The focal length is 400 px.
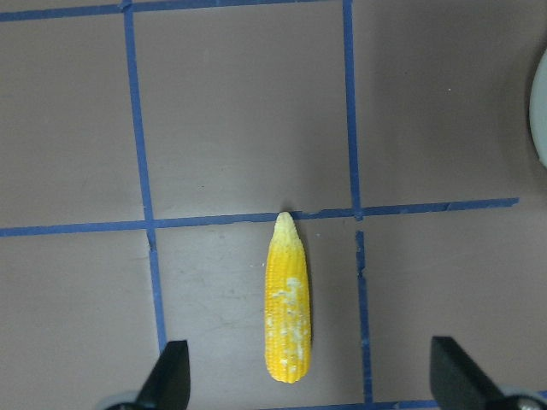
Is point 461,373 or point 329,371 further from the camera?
point 329,371

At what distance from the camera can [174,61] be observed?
44.3 cm

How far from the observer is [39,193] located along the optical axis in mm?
459

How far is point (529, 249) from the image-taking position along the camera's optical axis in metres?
0.458

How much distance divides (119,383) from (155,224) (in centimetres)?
20.2

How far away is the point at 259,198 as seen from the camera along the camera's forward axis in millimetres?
458

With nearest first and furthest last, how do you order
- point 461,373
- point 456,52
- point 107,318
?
point 461,373 → point 456,52 → point 107,318

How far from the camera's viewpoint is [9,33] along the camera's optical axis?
1.448ft

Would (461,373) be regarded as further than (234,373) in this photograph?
No

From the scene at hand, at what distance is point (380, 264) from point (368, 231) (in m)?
0.042

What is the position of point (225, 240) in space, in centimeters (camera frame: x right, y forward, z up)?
(-5.9, 46.3, -4.0)

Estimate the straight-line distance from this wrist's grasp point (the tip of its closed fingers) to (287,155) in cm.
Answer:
31.4

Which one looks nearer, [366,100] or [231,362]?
[366,100]

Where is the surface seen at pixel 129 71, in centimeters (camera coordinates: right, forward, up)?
(-16.4, 44.4, 15.2)

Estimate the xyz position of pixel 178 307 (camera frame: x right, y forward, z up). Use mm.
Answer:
(-116, 472, -121)

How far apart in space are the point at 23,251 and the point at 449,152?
0.508m

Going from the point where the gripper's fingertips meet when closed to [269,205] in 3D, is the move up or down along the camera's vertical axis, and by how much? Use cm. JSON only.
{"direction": "up", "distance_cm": 5.9}

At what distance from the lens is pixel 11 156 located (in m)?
0.455

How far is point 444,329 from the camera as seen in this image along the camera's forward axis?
18.48 inches

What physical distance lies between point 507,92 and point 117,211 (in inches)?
18.19

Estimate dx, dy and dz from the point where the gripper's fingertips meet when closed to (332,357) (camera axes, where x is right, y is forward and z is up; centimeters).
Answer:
(5.6, 31.6, -12.4)

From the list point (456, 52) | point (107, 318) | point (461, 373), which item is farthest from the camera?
point (107, 318)

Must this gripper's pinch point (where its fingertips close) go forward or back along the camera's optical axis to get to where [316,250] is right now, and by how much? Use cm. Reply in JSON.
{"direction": "forward", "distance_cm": 30.3}

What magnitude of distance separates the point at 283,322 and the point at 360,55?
0.305 meters

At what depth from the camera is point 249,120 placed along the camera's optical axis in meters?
0.448

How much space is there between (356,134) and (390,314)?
0.215 meters

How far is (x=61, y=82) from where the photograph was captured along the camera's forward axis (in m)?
0.446
